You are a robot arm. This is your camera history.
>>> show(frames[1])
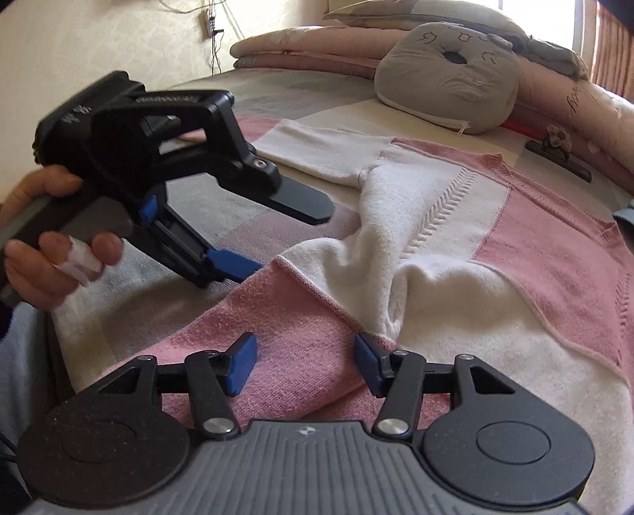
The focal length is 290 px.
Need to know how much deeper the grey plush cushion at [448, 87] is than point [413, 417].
368 mm
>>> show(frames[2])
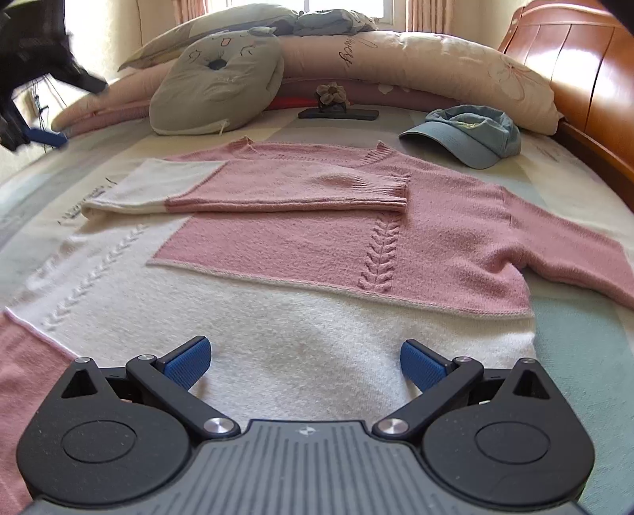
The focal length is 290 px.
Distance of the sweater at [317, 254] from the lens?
207 mm
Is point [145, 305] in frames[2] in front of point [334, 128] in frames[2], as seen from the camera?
Yes
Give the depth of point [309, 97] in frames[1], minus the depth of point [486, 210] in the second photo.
334 mm
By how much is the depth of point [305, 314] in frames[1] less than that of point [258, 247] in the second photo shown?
82 mm
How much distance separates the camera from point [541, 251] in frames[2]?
187 mm
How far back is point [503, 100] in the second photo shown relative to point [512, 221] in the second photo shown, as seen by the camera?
268 mm
